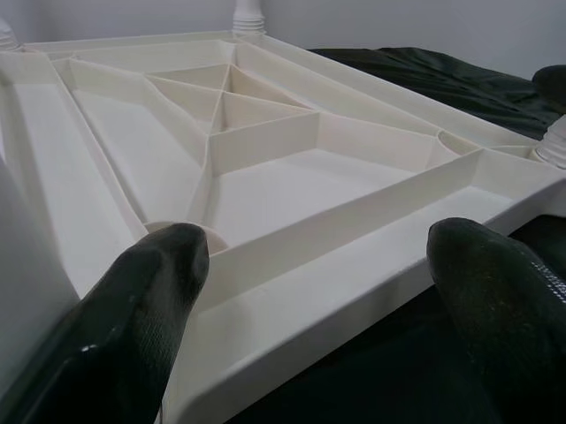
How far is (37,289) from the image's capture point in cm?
6.2

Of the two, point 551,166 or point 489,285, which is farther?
point 551,166

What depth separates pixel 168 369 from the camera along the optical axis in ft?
0.245

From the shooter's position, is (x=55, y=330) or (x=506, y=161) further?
(x=506, y=161)

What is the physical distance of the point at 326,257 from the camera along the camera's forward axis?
15.6 cm

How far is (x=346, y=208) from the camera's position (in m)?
0.156

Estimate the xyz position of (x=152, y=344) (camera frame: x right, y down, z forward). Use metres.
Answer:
(-0.024, 0.025, 0.066)

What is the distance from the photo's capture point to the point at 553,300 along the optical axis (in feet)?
0.203

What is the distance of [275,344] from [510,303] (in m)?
0.066

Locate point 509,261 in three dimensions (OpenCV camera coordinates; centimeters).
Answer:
(4.5, 1.0, 7.2)

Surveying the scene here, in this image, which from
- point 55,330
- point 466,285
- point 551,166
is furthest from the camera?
point 551,166

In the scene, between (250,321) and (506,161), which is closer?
(250,321)

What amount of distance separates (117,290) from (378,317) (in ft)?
0.332

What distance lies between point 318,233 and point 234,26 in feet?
1.559

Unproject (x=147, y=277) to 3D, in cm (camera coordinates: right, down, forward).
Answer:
(-2.6, 1.2, 6.7)

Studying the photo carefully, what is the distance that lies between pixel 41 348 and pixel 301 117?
20.9 centimetres

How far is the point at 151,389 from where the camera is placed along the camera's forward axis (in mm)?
67

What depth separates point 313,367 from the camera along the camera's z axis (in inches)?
5.06

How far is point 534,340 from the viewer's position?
0.062m

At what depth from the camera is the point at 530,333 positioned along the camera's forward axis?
0.063 metres

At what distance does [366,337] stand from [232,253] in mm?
61

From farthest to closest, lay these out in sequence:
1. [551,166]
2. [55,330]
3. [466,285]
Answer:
[551,166], [466,285], [55,330]

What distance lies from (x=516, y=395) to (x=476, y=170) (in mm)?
168
